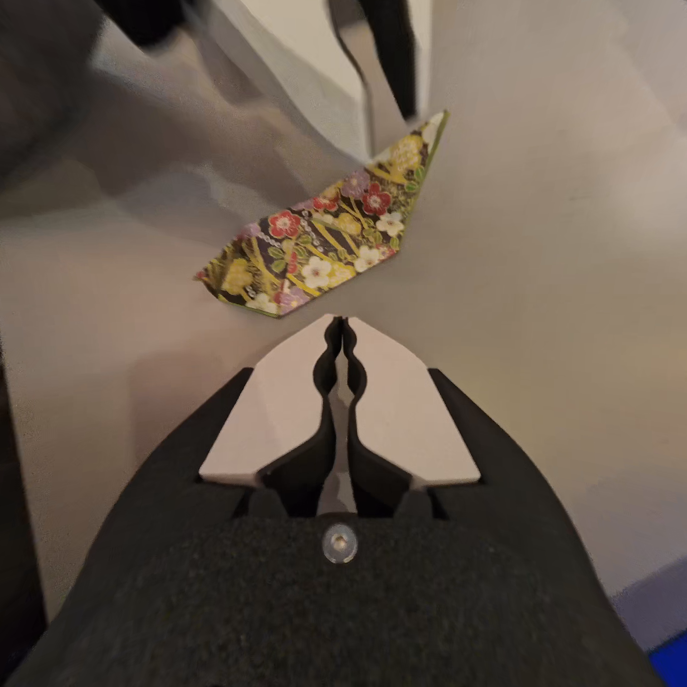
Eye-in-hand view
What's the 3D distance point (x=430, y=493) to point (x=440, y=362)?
12.8 centimeters.
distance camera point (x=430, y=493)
6.2 centimeters.
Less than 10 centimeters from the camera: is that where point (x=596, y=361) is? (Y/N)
N.
